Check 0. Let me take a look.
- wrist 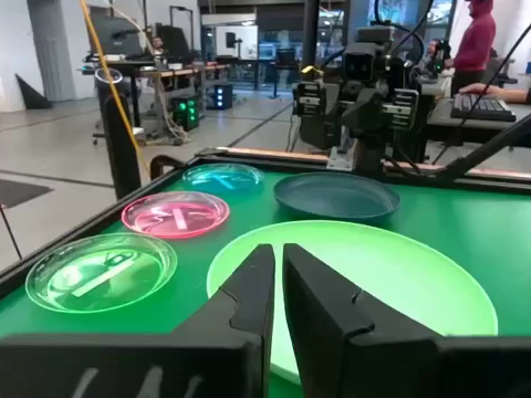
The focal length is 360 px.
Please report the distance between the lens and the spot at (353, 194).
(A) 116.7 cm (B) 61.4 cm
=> B
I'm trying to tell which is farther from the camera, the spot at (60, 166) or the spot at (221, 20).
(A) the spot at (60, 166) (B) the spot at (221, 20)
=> B
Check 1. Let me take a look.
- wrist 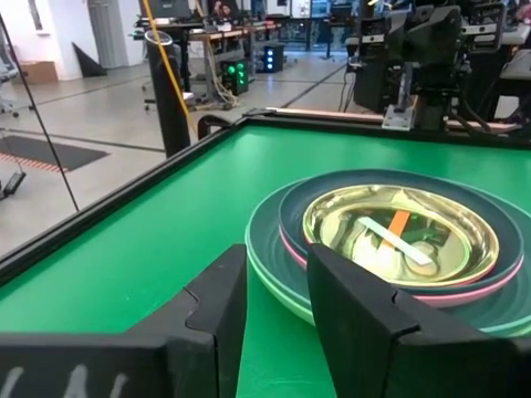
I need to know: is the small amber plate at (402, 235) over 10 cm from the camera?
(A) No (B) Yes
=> B
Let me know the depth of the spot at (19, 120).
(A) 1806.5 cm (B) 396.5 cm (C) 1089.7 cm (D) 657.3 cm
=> B
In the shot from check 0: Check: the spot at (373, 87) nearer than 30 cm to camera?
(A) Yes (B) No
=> B
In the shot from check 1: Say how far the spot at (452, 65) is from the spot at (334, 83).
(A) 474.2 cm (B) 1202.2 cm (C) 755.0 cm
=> A
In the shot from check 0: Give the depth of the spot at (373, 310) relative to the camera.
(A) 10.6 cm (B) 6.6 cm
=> B
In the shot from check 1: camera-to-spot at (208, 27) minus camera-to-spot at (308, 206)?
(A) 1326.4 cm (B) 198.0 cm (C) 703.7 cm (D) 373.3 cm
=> D
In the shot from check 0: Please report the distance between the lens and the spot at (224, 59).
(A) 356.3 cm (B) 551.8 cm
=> B
